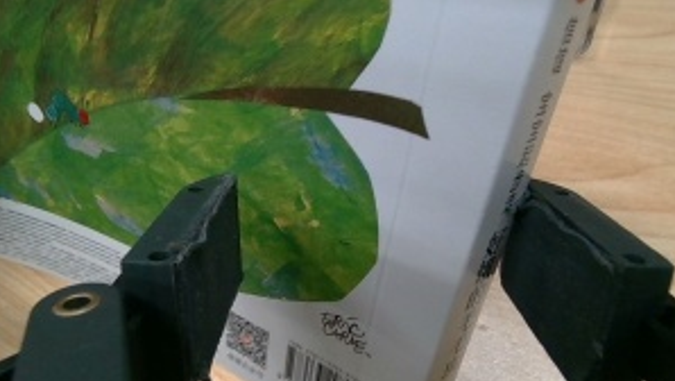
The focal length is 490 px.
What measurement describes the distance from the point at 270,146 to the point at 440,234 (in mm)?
34

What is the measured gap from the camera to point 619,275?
0.226 ft

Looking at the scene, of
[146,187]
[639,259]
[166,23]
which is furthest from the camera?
[146,187]

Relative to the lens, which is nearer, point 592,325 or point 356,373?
point 592,325

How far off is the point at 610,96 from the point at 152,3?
0.653ft

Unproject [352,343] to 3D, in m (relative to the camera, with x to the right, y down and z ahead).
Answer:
(0.003, 0.031, 0.100)

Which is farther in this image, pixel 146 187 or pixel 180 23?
pixel 146 187

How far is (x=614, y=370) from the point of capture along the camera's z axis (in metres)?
0.074

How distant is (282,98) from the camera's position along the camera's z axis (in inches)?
3.36

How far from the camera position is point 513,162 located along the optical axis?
0.244 ft

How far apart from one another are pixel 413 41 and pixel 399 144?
0.015 metres

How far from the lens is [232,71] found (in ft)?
0.290

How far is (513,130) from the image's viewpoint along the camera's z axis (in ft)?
0.227

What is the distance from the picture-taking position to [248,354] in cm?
12.5

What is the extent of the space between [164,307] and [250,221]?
35 mm

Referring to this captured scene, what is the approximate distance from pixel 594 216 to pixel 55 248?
0.482ft

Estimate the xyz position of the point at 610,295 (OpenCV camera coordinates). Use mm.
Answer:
(39, 15, 70)

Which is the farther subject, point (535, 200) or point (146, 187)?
point (146, 187)

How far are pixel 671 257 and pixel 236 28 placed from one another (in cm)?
15.4

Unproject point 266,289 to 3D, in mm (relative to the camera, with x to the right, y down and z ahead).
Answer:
(-16, 21, 107)

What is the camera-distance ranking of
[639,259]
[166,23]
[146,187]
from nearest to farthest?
[639,259], [166,23], [146,187]

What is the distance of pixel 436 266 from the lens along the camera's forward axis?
84mm

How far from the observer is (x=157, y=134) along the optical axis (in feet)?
0.339
